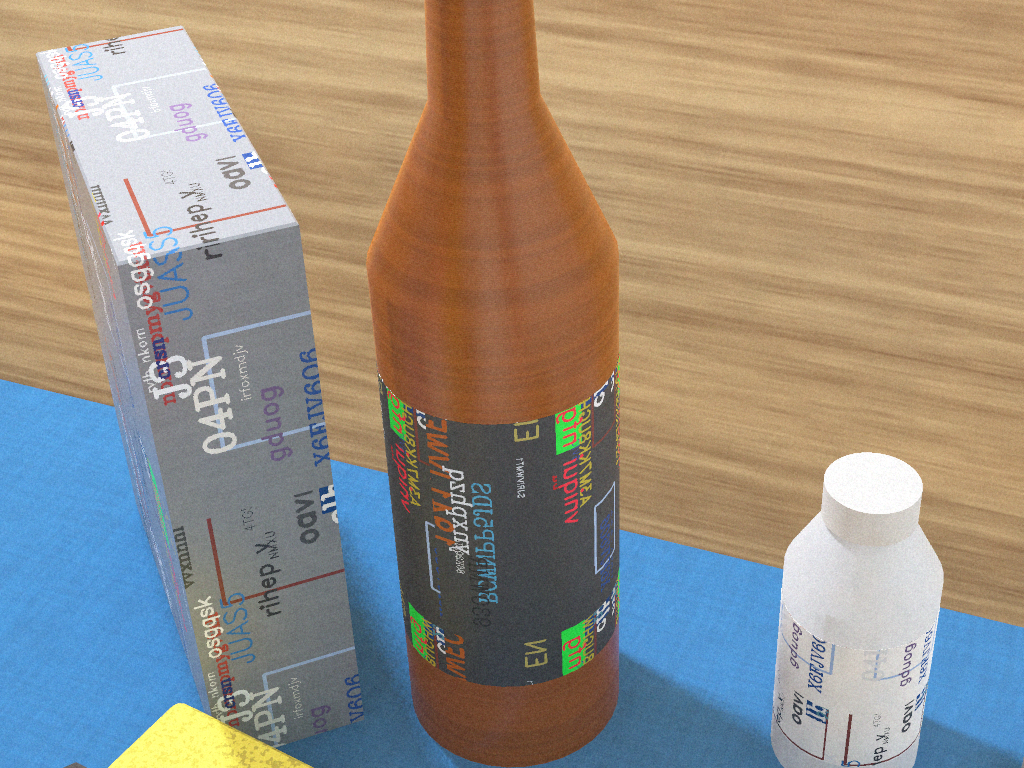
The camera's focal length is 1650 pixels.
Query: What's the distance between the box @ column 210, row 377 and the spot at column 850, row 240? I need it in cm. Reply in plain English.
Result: My estimate is 32.1 centimeters.
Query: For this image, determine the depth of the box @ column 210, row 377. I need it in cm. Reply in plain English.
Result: 49.1 centimeters from the camera.
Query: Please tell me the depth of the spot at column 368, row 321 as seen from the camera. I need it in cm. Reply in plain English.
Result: 83.9 centimeters from the camera.
